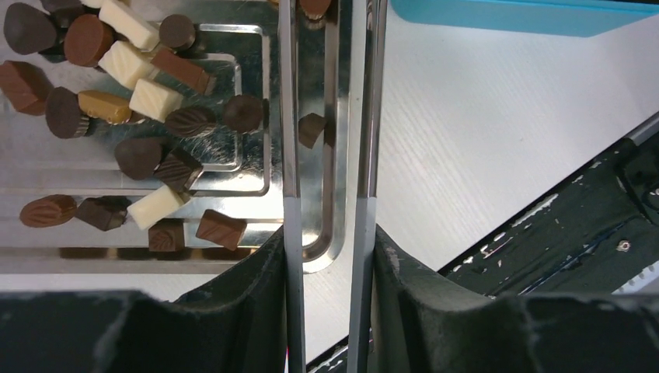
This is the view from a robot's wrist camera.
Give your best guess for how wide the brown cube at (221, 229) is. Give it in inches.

1

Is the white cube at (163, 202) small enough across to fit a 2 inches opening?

Yes

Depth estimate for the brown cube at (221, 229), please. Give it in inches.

10

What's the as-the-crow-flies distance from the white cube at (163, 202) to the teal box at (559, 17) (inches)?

13

